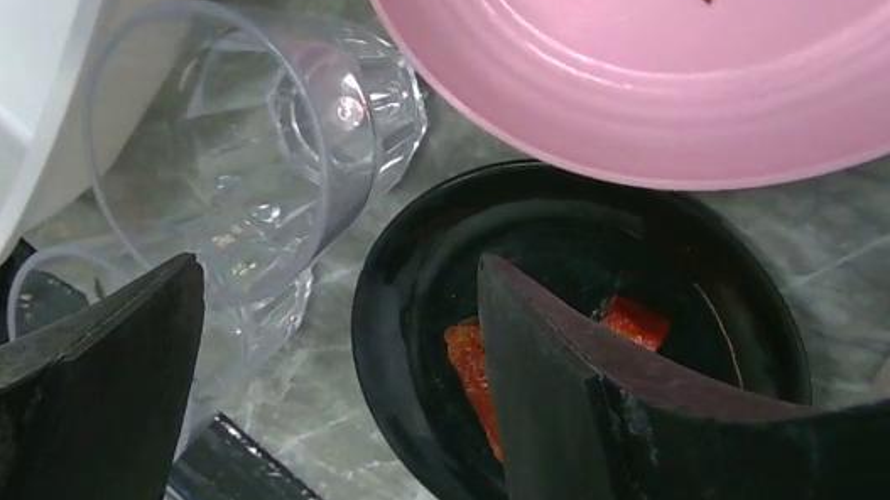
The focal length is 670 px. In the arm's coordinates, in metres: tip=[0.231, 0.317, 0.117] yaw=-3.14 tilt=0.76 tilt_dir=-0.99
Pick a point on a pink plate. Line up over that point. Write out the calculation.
Pink plate: at (569, 41)
Going straight down, the gripper lands at: (465, 183)
Error right in the image ~ 0.028 m
Error up in the image ~ 0.046 m
Image right, in the arm's axes = (cos(yaw), sin(yaw)) = (cos(-3.14), sin(-3.14)) = (-1.000, -0.002)
Image up, in the arm's axes = (-sin(yaw), cos(yaw)) = (0.002, -1.000)
Move = error right * image right + error up * image up = 0.028 * (-1.000, -0.002) + 0.046 * (0.002, -1.000) = (-0.028, -0.046) m
New position = tip + move = (0.231, 0.317) + (-0.028, -0.046) = (0.203, 0.271) m
Distance to move = sqrt((-0.028)**2 + (-0.046)**2) = 0.054 m
Already lined up (within 0.02 m)? 0.054 >= 0.02, so no
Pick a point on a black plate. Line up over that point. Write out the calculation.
Black plate: at (595, 240)
Going straight down, the gripper lands at: (465, 183)
Error right in the image ~ 0.042 m
Error up in the image ~ -0.016 m
Image right, in the arm's axes = (cos(yaw), sin(yaw)) = (cos(-3.14), sin(-3.14)) = (-1.000, -0.002)
Image up, in the arm's axes = (-sin(yaw), cos(yaw)) = (0.002, -1.000)
Move = error right * image right + error up * image up = 0.042 * (-1.000, -0.002) + (-0.016) * (0.002, -1.000) = (-0.042, 0.016) m
New position = tip + move = (0.231, 0.317) + (-0.042, 0.016) = (0.189, 0.333) m
Distance to move = sqrt((-0.042)**2 + 0.016**2) = 0.045 m
Already lined up (within 0.02 m)? 0.045 >= 0.02, so no
